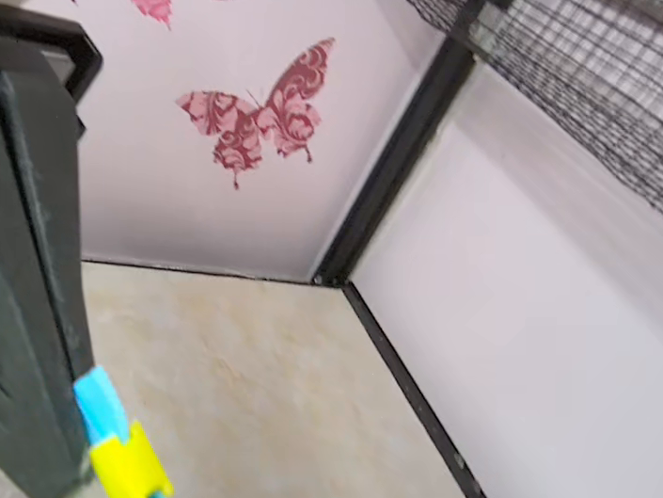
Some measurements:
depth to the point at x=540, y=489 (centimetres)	67.5
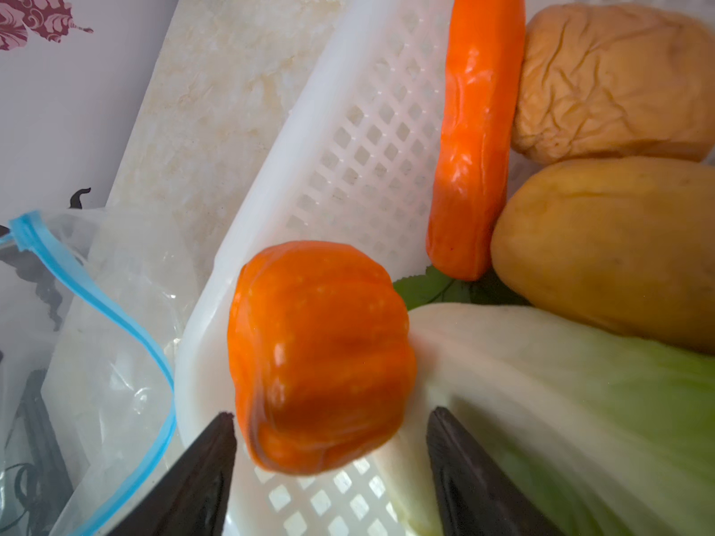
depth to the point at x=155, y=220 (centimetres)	36.8
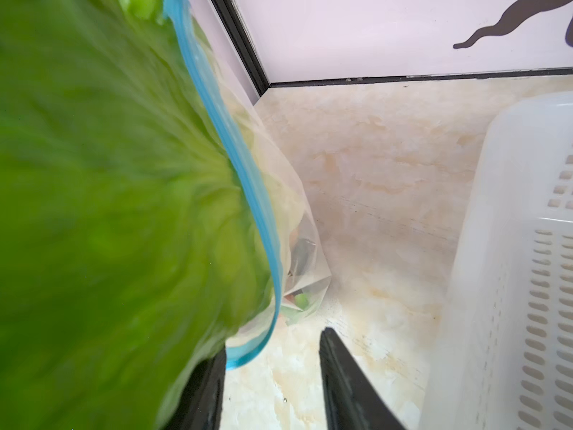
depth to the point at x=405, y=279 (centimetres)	26.1
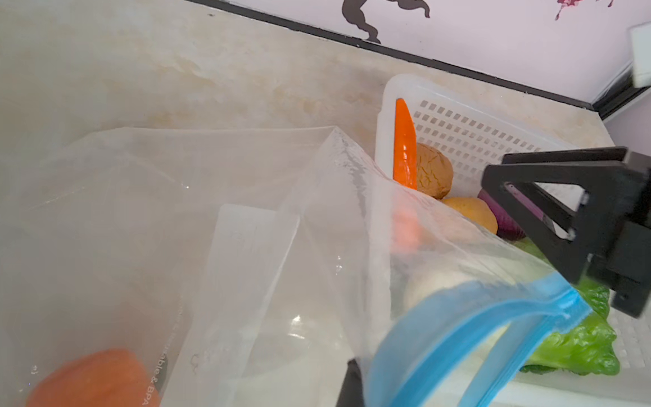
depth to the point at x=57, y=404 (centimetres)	22.7
